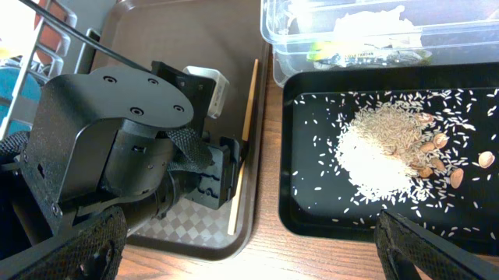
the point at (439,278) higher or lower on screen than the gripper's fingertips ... lower
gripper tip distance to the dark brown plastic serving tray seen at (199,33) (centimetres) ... 37.6
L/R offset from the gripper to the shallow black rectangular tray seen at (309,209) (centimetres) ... right by 7.2
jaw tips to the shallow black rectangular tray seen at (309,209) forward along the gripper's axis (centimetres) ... 16.5
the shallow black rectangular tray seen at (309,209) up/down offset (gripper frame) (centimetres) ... down by 12.8
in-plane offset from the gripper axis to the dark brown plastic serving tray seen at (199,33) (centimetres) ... left by 7.8, up by 5.7
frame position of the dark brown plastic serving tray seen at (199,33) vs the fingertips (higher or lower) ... higher
